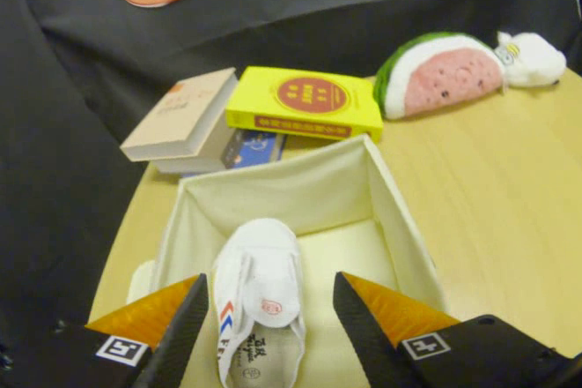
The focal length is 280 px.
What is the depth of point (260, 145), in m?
0.471
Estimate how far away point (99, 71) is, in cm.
67.4
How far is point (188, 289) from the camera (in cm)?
12.4
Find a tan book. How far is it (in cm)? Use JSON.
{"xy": [180, 114], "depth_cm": 49.8}
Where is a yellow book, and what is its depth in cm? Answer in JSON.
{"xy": [307, 100], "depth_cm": 47.0}
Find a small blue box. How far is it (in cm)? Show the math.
Pixel: (252, 147)
Edges: (226, 149), (283, 149)
Size in pixels = 283 - 226 = 57 px
Actual size: about 9.4 cm
Distance = focal length * actual size / size in pixels = 280 * 9.4 / 57 = 46.2 cm
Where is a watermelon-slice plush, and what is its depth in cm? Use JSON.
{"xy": [439, 74], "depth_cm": 41.9}
